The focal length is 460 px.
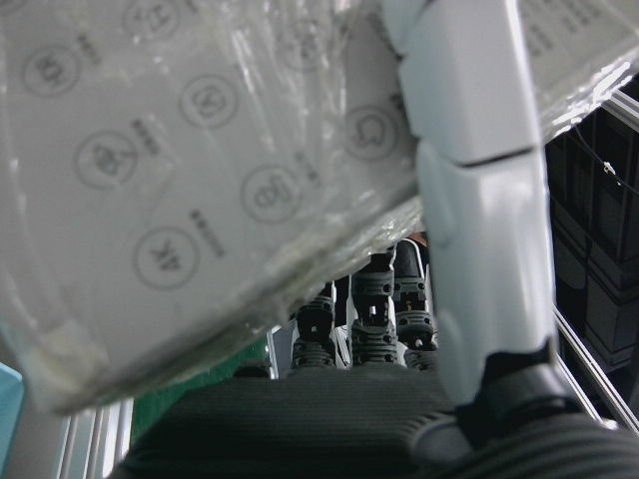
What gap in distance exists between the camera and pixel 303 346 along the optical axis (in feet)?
0.62

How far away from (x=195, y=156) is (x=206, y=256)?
2.1cm

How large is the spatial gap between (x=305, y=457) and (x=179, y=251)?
46 millimetres

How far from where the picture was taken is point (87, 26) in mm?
102

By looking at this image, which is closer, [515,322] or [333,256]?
[515,322]

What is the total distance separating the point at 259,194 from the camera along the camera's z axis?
93 mm

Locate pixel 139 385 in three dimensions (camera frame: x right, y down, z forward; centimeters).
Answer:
(-3.9, 3.1, 9.9)

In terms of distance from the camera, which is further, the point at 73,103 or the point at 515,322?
the point at 73,103

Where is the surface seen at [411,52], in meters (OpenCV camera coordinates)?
(0.016, -0.034, 0.083)

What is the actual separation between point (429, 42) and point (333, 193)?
3.2 cm

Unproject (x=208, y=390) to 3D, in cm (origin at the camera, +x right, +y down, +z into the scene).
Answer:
(-2.4, 3.2, 9.9)

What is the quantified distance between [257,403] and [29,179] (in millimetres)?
67

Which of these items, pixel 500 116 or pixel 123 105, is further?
pixel 123 105

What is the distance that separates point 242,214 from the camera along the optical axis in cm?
9.3

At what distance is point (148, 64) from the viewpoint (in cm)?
9.9

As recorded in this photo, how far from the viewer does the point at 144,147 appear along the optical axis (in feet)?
0.32

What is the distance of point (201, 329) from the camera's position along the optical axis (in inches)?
3.62

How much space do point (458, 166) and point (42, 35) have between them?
9.4 cm

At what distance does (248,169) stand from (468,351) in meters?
0.05

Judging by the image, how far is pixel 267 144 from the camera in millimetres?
94

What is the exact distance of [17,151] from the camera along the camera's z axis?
9.8 centimetres
